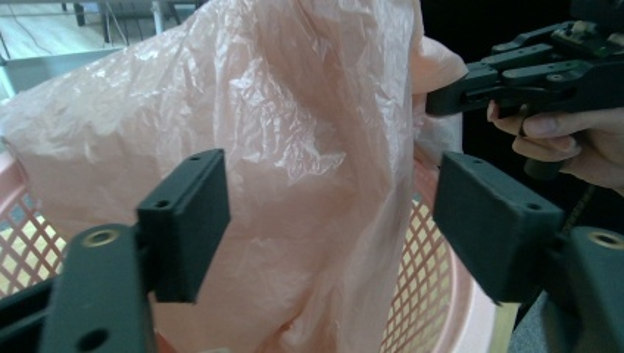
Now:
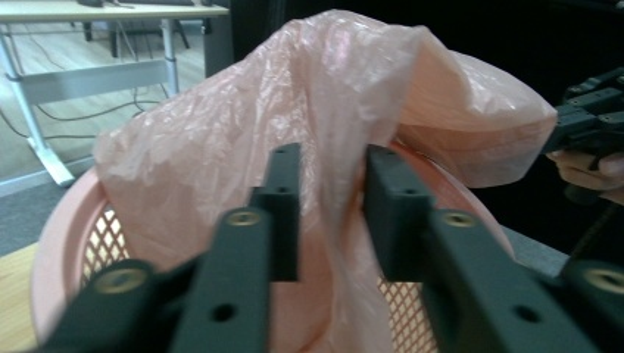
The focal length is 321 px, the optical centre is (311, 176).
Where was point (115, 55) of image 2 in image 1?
[107, 40]
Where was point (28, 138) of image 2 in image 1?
hidden
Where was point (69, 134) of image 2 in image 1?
hidden
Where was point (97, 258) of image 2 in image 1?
[9, 251]
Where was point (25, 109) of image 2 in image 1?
[12, 95]
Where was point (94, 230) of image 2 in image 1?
[7, 220]
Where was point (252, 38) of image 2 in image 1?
hidden
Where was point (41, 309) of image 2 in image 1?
out of view
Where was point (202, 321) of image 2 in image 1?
on the gripper
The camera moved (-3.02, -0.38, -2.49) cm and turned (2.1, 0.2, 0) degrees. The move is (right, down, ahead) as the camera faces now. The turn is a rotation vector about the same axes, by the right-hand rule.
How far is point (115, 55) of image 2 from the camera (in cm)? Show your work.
Match in image 1: (107, 40)
Lens distortion: small
With the camera's turn undone = (107, 40) rotated by (-2.1, -0.2, 0) degrees = (108, 53)
Shift in x = 108 - 115 = -7 px, too small to triangulate
Depth by eye ~ 251.7 cm
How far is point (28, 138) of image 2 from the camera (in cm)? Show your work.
Match in image 1: hidden, so can't triangulate
Depth by eye ~ 164.0 cm
